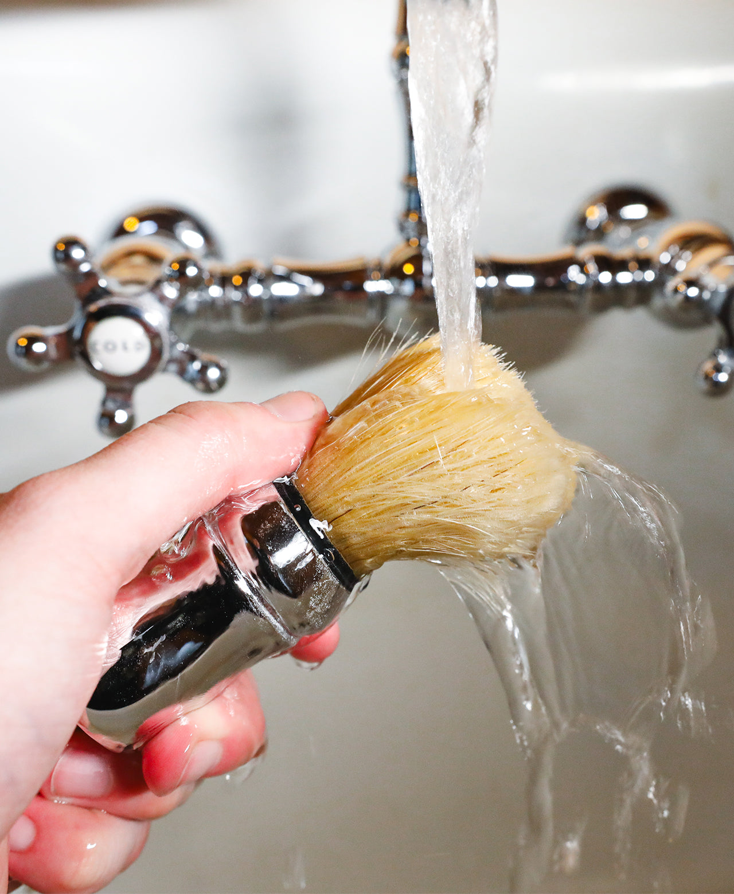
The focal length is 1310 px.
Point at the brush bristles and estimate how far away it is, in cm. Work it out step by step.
Position in the image: (436, 467)
Opposite edges: (300, 475), (576, 456)
Size in the image = √((576 − 300)² + (475 − 456)²) = 277 px
True size ≈ 5.8 cm
Distance = focal length × true size / size in the image = 1310 × 5.8 / 277 = 27.4 cm
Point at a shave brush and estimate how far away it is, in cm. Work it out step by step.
Position in the image: (335, 530)
Opposite edges: (81, 723), (532, 402)
Size in the image = √((532 − 81)² + (723 − 402)²) = 554 px
True size ≈ 11.5 cm
Distance = focal length × true size / size in the image = 1310 × 11.5 / 554 = 27.2 cm
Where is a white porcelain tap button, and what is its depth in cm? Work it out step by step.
Position in the image: (118, 346)
Opposite edges: (87, 339), (149, 353)
Size in the image = √((149 − 87)² + (353 − 339)²) = 64 px
True size ≈ 1.7 cm
Distance = focal length × true size / size in the image = 1310 × 1.7 / 64 = 34.8 cm
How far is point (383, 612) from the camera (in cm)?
39.5
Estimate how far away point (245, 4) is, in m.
0.36
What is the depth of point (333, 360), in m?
0.39
